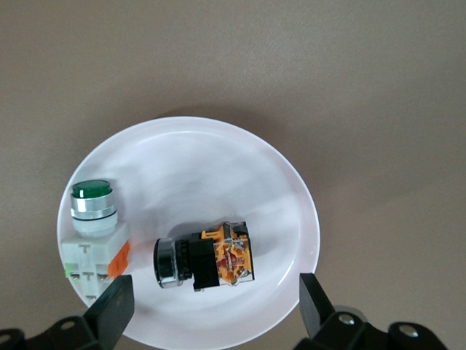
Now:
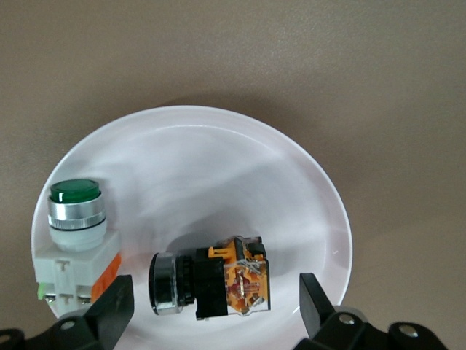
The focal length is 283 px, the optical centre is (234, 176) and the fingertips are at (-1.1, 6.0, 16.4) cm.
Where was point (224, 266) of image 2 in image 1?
[214, 244]
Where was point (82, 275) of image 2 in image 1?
[100, 256]
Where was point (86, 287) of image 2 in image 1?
[104, 265]
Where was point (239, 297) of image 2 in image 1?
[228, 270]
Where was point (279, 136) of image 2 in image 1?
[255, 139]
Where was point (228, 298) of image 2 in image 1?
[219, 271]
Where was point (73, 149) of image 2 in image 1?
[89, 156]
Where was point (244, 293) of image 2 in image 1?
[232, 267]
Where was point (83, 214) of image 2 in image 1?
[99, 206]
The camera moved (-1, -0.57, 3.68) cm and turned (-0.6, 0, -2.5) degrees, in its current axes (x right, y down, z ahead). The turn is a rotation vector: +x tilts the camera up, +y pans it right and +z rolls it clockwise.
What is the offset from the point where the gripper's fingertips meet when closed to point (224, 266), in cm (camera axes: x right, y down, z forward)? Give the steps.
Same point in image 1: (214, 244)
Lens distortion: small
With the camera's turn undone = (214, 244) rotated by (0.6, 0, 2.5) degrees = (211, 240)
Shift in y = 240 - 266 = -26 px
Pixels from centre = 240 - 176 = 64 px
Depth = (focal length × move down - pixels from centre × move ahead) / shift = (283 × (-0.57) - 64 × 3.68) / (-26) = (-161.31 - 235.52) / (-26) = -396.83 / (-26) = 15.3 cm
Right of the camera = (x - centre x) × depth / focal length = (224 - 234) × 15.3 / 283 = -0.5 cm
Down from the camera = (y - centre y) × depth / focal length = (266 - 176) × 15.3 / 283 = 4.9 cm
From the fingertips = (right, down, depth) - fingertips = (-0.5, 4.9, 15.3) - (-1.1, 6.0, 16.4) = (0.6, -1.1, -1.1) cm
Would the fingertips close on that exact spot? maybe
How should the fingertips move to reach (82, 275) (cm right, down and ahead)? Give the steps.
Same point in image 1: (100, 256)
Lens distortion: small
With the camera's turn undone = (100, 256) rotated by (0.6, 0, 2.5) degrees = (97, 247)
Shift in y = 247 - 275 = -28 px
Pixels from centre = 247 - 176 = 71 px
Depth = (focal length × move down - pixels from centre × move ahead) / shift = (283 × (-0.57) - 71 × 3.68) / (-28) = (-161.31 - 261.28) / (-28) = -422.59 / (-28) = 15.1 cm
Right of the camera = (x - centre x) × depth / focal length = (82 - 234) × 15.1 / 283 = -8.1 cm
Down from the camera = (y - centre y) × depth / focal length = (275 - 176) × 15.1 / 283 = 5.3 cm
From the fingertips = (right, down, depth) - fingertips = (-8.1, 5.3, 15.1) - (-1.1, 6.0, 16.4) = (-7.0, -0.7, -1.3) cm
Would the fingertips close on that exact spot? no
